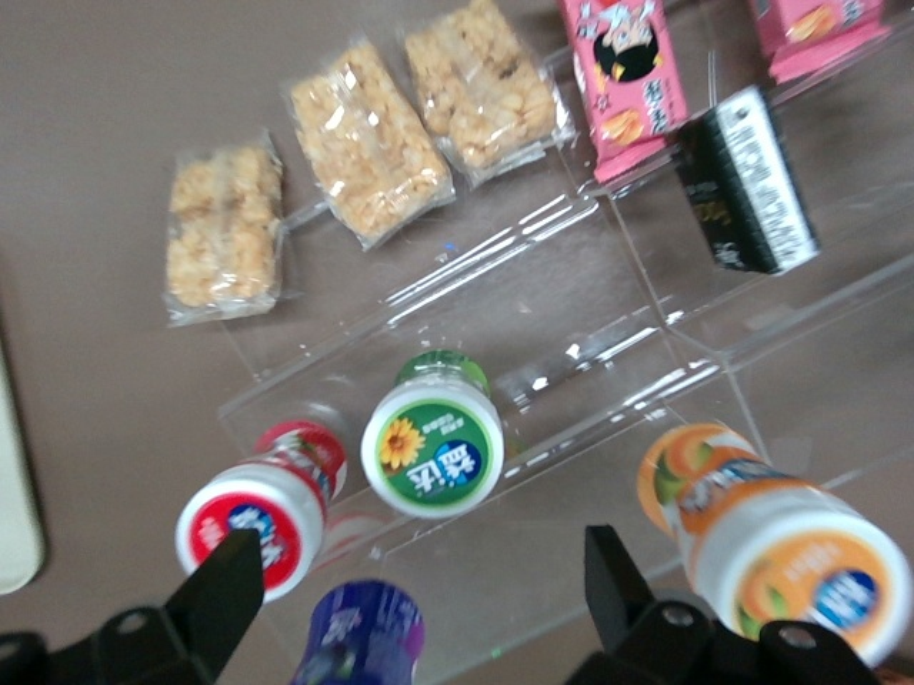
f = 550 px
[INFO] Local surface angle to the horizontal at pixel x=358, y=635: 88 deg
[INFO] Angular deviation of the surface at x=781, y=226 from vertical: 86 deg
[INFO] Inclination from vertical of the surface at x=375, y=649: 5 deg
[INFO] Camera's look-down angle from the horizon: 80 deg
